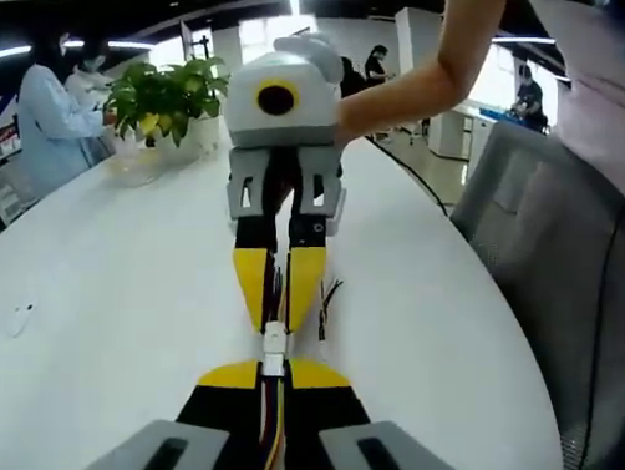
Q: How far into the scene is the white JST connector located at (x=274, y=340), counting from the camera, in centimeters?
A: About 12.4 cm from the camera.
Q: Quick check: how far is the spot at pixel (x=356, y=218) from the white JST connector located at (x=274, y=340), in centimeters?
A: Somewhere around 26.4 cm.
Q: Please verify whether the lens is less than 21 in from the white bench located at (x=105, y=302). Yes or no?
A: Yes.
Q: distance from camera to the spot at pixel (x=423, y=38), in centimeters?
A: That's 341.1 cm.
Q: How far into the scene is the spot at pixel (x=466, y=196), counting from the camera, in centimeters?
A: It's 33.9 cm away.
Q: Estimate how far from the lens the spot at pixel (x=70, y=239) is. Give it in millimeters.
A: Looks like 328 mm.
